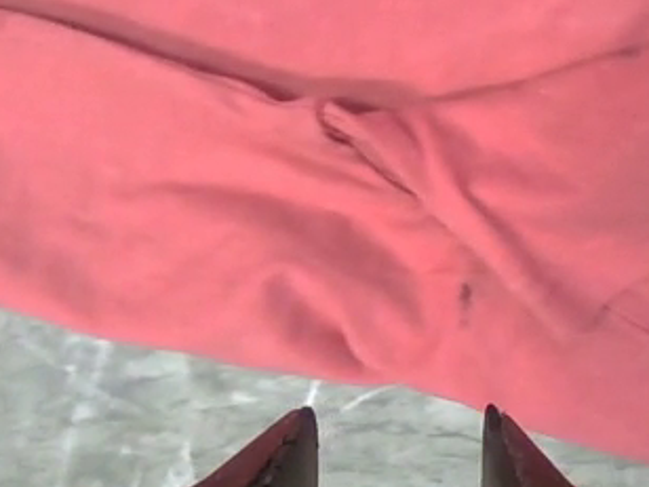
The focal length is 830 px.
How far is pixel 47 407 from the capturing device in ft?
1.07

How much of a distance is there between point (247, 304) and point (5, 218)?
0.10 m

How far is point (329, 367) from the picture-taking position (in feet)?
0.88

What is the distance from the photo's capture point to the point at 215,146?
0.895ft

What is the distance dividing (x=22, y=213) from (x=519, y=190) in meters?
0.17

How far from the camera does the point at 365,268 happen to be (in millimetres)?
270

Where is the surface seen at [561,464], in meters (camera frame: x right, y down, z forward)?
(0.082, 0.076, 0.275)

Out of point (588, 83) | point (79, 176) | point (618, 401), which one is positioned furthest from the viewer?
point (79, 176)

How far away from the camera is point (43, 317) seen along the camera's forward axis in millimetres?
300

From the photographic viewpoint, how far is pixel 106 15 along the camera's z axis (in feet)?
0.91

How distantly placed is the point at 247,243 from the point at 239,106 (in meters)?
0.04

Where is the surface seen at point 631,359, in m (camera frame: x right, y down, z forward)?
(0.099, 0.037, 0.256)

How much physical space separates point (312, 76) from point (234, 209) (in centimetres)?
5.0

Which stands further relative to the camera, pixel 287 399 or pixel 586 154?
pixel 287 399

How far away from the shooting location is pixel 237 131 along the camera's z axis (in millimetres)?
269

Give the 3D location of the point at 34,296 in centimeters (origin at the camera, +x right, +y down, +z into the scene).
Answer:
(-10.3, 2.0, 31.0)

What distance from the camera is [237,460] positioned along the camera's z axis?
0.389ft

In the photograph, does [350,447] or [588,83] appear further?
[350,447]

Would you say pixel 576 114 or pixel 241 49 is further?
pixel 241 49

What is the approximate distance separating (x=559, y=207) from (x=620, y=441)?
0.08m

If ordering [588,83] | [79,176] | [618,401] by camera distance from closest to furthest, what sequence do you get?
1. [588,83]
2. [618,401]
3. [79,176]

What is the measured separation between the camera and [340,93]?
0.26 metres

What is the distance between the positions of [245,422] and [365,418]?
46 millimetres
